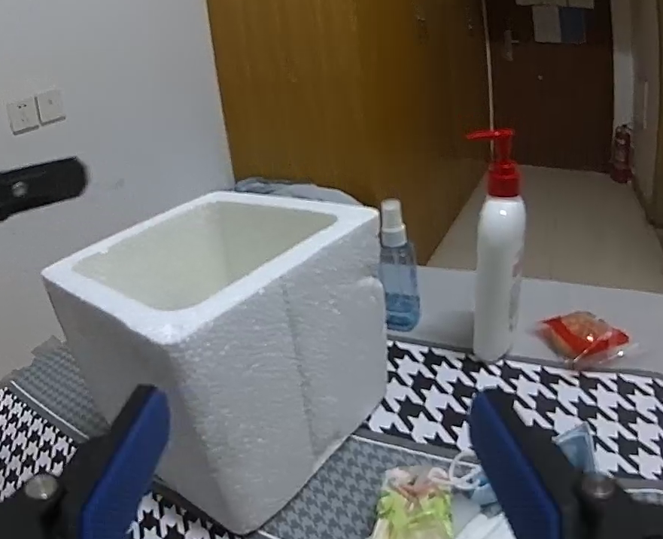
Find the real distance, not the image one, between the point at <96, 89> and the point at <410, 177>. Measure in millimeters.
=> 1252
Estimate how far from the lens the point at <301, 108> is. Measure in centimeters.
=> 150.9
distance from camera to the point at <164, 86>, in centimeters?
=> 137.9
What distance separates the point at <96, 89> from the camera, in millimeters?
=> 1149
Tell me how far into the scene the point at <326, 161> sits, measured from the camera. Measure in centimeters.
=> 156.7
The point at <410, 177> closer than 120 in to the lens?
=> Yes.
